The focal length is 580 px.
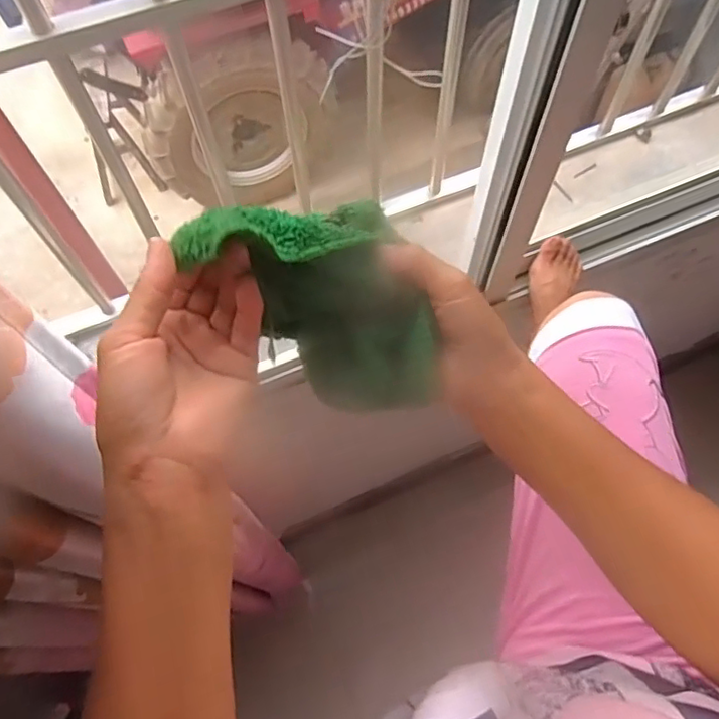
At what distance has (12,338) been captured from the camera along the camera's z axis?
1.142ft

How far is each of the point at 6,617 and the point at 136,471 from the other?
494 millimetres

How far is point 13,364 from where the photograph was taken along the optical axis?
347mm

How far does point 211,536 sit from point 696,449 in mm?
2369

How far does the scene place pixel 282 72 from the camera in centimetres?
69.3

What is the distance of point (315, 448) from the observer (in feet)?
5.701

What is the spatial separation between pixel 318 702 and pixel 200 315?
1.572 meters

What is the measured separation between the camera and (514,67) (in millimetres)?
559

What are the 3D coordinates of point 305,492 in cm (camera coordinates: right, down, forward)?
(-16.0, 38.9, 173.2)

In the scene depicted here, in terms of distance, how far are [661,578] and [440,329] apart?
173 millimetres

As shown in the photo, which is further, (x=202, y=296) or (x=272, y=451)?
(x=272, y=451)

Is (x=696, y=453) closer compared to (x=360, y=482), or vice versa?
(x=360, y=482)

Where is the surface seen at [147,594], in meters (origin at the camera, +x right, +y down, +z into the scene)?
(-0.090, 0.099, 0.250)

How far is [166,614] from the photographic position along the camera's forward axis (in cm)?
25.1

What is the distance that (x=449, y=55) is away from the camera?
80.5 cm

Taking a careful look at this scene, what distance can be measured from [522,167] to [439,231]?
0.376 m

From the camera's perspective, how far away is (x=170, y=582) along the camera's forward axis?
0.252 meters

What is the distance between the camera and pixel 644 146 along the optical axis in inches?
44.87

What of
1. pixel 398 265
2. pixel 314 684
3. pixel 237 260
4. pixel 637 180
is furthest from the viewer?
pixel 314 684

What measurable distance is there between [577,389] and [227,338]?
0.287m

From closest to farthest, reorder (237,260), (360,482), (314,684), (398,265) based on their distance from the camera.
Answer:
(237,260)
(398,265)
(314,684)
(360,482)

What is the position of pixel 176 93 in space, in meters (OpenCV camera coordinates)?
(-0.833, -1.213, 2.562)

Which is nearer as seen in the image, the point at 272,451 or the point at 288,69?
the point at 288,69
